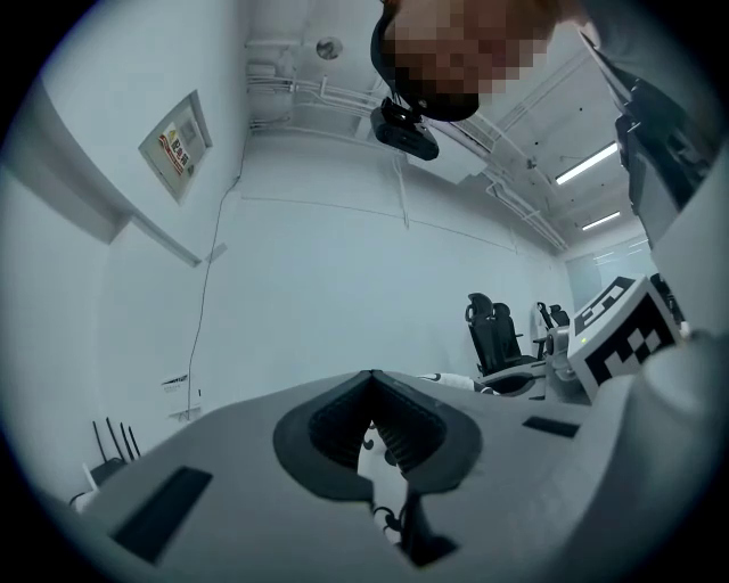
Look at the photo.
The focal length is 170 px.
* **camera range to the spot at pixel (313, 282):** 122 cm
* **d(the spot at pixel (464, 252), the spot at pixel (480, 198)):** 128 cm
* **the spot at pixel (435, 198) z distance from camera:** 186 cm
* **the spot at pixel (480, 198) distance from viewpoint:** 227 cm
* **more remote of the spot at pixel (226, 178) and the spot at pixel (464, 252):** The spot at pixel (464, 252)
* **closer to camera (the spot at pixel (322, 154) vs the spot at pixel (484, 285)):** The spot at pixel (322, 154)
* **direct distance the spot at pixel (435, 198)–the spot at pixel (484, 285):** 122 cm
